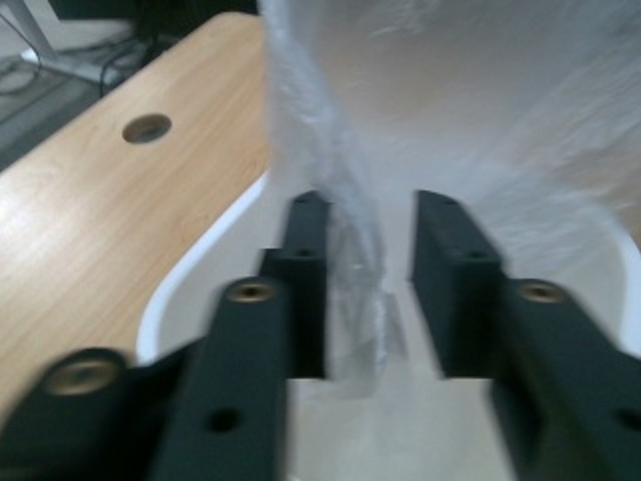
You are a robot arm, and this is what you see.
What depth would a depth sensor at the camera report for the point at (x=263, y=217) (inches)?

That's 6.1 inches.

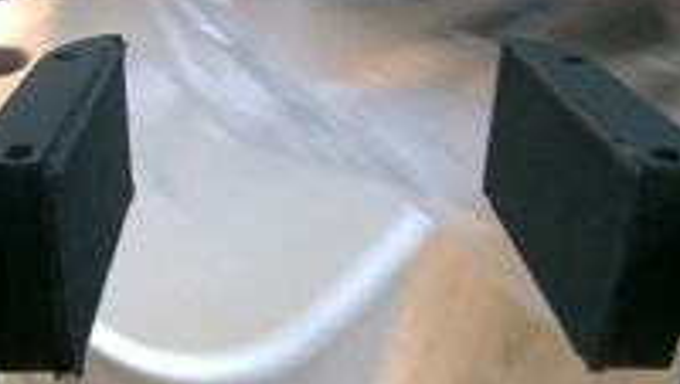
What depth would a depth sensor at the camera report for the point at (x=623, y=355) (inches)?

That's 3.6 inches.

